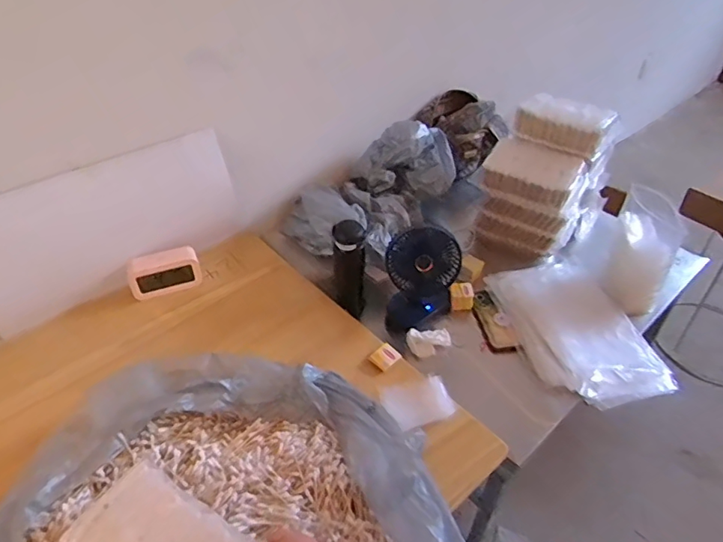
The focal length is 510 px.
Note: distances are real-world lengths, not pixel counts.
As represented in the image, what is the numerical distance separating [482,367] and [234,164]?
0.67 metres

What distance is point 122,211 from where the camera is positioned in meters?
1.04

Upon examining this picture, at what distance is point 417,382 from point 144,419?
0.43 meters

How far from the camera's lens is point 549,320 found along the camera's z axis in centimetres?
100.8

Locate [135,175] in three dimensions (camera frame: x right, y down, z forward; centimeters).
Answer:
(-45.5, -19.3, 102.8)

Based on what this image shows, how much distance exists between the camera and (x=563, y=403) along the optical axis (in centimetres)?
91.9

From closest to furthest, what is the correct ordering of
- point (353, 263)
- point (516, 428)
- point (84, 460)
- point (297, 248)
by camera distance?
point (84, 460) < point (516, 428) < point (353, 263) < point (297, 248)

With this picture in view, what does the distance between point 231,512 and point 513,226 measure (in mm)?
901

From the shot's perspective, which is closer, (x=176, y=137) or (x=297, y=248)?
(x=176, y=137)

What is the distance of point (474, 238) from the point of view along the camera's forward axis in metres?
1.32

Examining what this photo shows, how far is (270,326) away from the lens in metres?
1.02

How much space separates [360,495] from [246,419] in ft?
0.70

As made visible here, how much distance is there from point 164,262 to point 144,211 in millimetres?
124

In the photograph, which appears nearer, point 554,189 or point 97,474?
point 97,474

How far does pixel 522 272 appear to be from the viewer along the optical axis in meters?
1.11

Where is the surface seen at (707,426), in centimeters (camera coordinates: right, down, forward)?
(91.5, 41.1, 134.4)

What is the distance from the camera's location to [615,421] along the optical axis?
1316 mm

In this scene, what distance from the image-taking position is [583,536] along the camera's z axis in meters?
1.13

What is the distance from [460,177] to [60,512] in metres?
1.23

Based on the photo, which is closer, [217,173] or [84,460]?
[84,460]

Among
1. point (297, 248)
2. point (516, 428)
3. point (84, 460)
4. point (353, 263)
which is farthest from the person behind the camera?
point (297, 248)

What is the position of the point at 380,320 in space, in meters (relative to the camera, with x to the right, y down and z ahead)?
(0.042, 0.107, 1.095)

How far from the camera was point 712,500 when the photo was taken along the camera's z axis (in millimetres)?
1241
